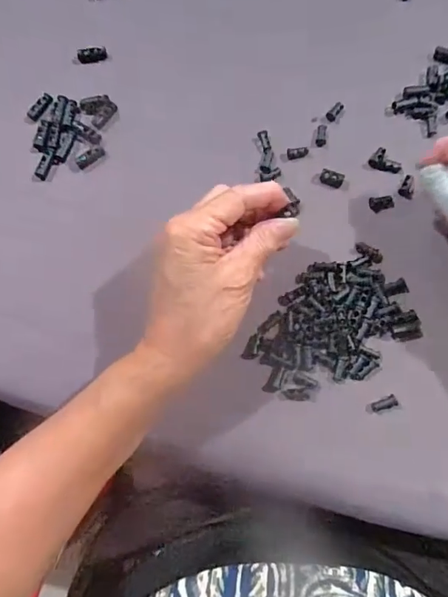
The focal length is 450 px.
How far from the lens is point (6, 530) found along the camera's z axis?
9.77 inches

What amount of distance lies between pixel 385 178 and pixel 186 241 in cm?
18.5

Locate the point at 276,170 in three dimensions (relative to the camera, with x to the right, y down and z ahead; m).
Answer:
(0.041, -0.100, 0.349)

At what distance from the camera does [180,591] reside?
0.29 meters

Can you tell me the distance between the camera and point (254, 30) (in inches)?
26.26

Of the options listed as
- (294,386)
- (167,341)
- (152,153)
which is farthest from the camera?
(152,153)

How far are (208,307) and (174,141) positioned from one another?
19.67 inches

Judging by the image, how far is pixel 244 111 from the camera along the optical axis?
69.6cm

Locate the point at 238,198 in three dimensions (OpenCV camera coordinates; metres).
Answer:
(0.009, -0.060, 0.268)

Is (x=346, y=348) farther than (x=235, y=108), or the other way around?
(x=235, y=108)

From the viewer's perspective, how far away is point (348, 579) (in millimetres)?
285

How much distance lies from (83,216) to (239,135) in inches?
10.82

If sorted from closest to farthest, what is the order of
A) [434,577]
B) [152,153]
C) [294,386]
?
[294,386] < [434,577] < [152,153]

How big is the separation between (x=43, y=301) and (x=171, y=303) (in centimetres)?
54.8

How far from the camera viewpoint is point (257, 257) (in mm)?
274

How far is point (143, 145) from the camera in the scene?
658 millimetres

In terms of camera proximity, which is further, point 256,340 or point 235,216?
point 256,340

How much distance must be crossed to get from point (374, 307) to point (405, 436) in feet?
0.29

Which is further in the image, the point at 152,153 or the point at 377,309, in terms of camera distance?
the point at 152,153

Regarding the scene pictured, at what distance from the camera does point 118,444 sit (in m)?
0.27

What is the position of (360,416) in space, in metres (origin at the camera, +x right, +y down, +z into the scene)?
(0.091, 0.079, 0.299)

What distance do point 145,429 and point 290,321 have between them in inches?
4.78

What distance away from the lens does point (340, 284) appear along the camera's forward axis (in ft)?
1.06
